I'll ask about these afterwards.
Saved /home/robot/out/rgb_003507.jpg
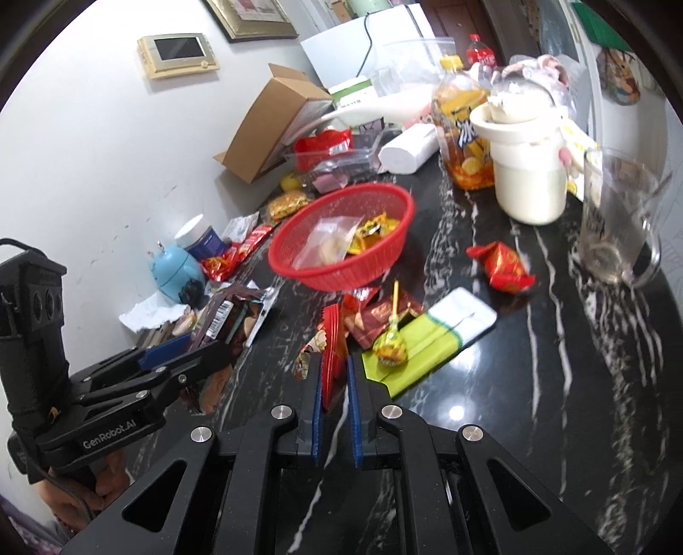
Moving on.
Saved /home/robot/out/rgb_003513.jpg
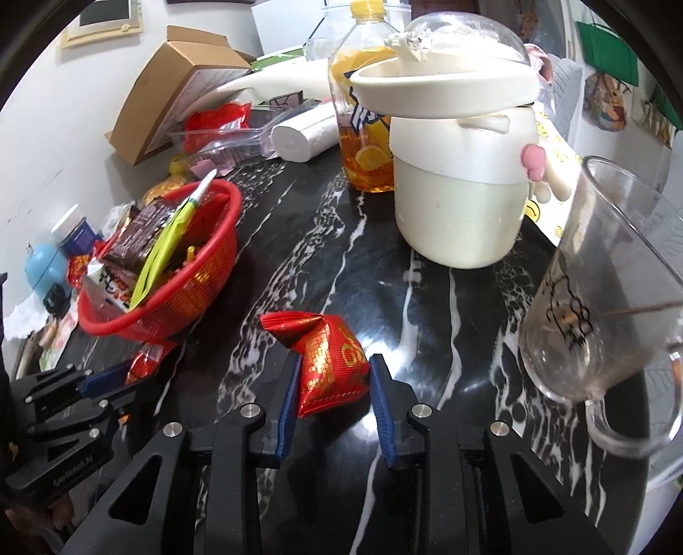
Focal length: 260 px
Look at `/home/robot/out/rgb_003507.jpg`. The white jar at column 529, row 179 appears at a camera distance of 197 millimetres.
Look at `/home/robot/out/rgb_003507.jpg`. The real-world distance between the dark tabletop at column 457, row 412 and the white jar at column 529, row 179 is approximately 233 millimetres.
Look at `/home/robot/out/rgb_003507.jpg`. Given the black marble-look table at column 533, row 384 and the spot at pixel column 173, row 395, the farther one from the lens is the black marble-look table at column 533, row 384.
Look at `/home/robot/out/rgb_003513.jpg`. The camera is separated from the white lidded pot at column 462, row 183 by 114 millimetres.
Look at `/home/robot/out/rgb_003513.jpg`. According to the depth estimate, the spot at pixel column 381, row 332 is 155 millimetres from the camera.
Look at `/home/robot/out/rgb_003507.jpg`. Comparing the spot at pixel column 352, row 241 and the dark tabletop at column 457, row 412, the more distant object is the spot at pixel column 352, row 241.
